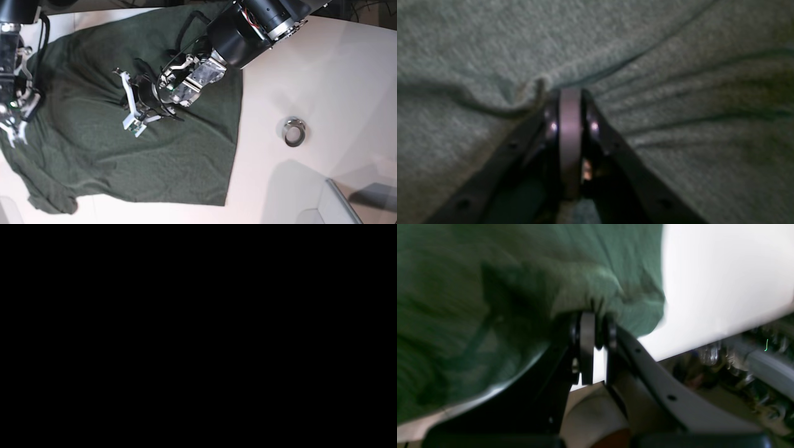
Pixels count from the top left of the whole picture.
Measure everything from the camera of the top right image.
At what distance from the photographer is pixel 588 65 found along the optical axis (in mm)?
132

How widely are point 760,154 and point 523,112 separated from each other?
0.14 meters

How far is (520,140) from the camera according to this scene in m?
0.08

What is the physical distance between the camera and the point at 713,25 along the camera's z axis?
0.16 meters

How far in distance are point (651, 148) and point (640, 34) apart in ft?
0.20

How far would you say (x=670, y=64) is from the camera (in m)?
0.15

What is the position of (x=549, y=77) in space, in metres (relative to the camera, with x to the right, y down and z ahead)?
(-0.023, -0.017, 0.124)

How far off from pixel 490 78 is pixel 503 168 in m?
0.06

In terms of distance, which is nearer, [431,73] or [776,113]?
[431,73]

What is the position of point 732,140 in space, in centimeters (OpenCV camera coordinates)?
(8.0, 1.7, 16.0)

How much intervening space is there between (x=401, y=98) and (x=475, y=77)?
0.03 meters

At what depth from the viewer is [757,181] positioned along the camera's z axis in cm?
16.4

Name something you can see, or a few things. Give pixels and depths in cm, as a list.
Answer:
- t-shirt (450,17): 11.5 cm

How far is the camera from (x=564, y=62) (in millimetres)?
131

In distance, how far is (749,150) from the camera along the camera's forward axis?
163mm

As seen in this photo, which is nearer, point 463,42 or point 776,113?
point 463,42

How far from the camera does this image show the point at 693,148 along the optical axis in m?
0.15
